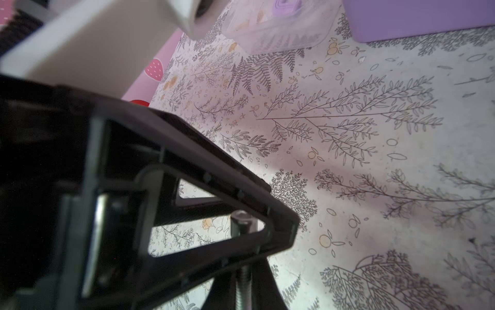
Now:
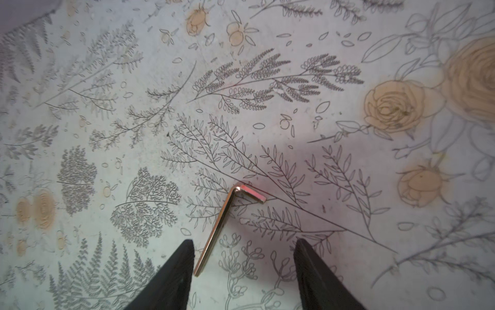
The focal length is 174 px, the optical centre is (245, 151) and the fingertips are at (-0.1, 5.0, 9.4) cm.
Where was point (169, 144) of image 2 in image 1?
[470, 254]
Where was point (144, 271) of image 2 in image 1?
out of view
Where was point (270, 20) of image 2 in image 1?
out of view
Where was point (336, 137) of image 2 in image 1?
out of view
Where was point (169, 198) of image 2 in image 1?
out of view
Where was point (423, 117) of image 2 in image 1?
out of view
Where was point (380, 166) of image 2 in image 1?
out of view
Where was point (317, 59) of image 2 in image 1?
out of view
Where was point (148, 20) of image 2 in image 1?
[467, 84]
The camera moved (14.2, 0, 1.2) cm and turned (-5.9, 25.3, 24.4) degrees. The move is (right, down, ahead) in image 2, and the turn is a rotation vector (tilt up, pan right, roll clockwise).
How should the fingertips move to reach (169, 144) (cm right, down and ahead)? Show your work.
Match in image 1: (470, 254)
Lens distortion: small
Without the rotation = (470, 254) rotated by (5.9, -25.3, -24.4) degrees = (342, 150)
Parallax in x = 342 - 169 = 173 px
Pixels from centre = 342 - 245 = 97 px
Depth = (focal length * move right - pixels from centre * move ahead) / parallax = (174 * 14.2 - 97 * 1.2) / 173 = (2470.8 - 116.4) / 173 = 2354.4 / 173 = 13.6 cm
Right of the camera = (x - centre x) * depth / focal length = (169 - 245) * 13.6 / 174 = -5.9 cm
Down from the camera = (y - centre y) * depth / focal length = (144 - 151) * 13.6 / 174 = -0.5 cm
From the fingertips = (right, down, depth) - fingertips = (-5.9, -0.5, 13.6) - (-0.1, 5.0, 9.4) = (-5.8, -5.5, 4.2) cm
Between the fingers? no
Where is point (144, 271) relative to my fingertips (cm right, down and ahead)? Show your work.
Match in image 1: out of view, so can't triangulate
Depth ~ 13.8 cm
Right of the camera ~ -8.0 cm
Down from the camera ~ 9.0 cm
From the fingertips = (right, down, depth) - fingertips = (-8.0, 9.0, 13.8) - (-0.1, 5.0, 9.4) = (-7.9, 4.0, 4.4) cm
Between the fingers? no
